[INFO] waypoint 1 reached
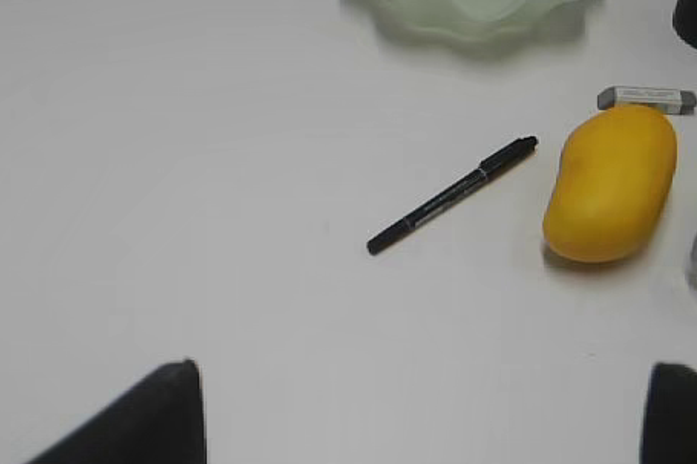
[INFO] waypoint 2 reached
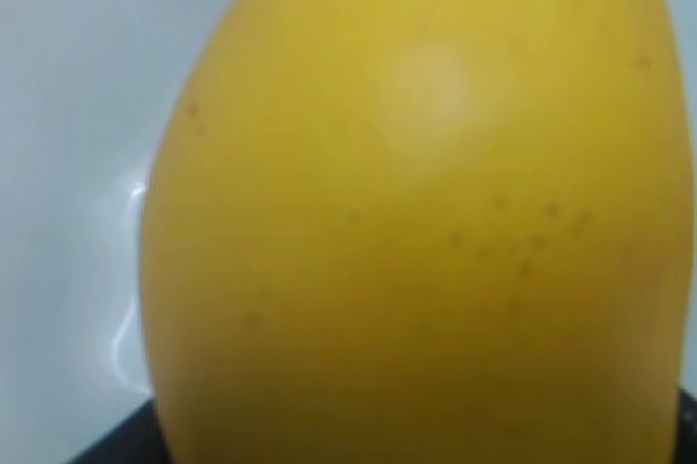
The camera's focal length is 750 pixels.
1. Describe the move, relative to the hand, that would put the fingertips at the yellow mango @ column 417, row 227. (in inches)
Travel 0.0 in left, 2.0 in up and 1.4 in back.
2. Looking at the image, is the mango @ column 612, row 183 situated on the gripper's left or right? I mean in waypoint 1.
Right, I think.
